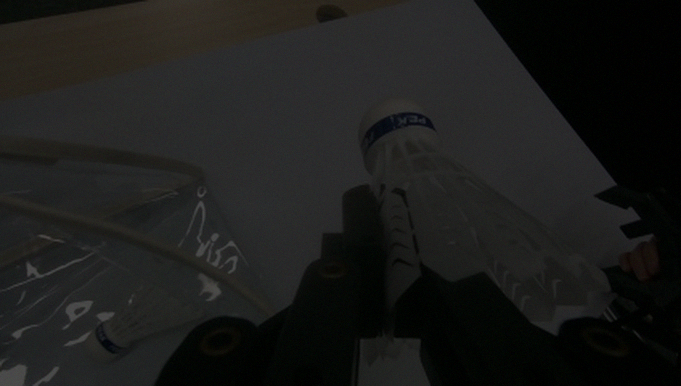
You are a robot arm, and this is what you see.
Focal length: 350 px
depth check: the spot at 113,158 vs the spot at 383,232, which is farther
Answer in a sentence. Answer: In terms of distance to the camera, between the spot at 113,158 and the spot at 383,232 the larger belongs to the spot at 113,158.
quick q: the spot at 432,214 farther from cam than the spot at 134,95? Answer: No
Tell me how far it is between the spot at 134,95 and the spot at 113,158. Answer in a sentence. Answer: From the spot at 134,95 to the spot at 113,158 it is 15.4 cm.
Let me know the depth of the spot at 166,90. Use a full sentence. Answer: The camera's distance to the spot at 166,90 comes out to 35.1 cm.
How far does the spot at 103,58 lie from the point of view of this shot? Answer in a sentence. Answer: As far as I can tell, the spot at 103,58 is 36.1 cm from the camera.
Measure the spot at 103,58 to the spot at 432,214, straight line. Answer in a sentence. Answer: The segment joining the spot at 103,58 and the spot at 432,214 has a length of 41.3 cm.
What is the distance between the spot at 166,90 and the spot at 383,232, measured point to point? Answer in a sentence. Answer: The direct distance between the spot at 166,90 and the spot at 383,232 works out to 34.4 cm.
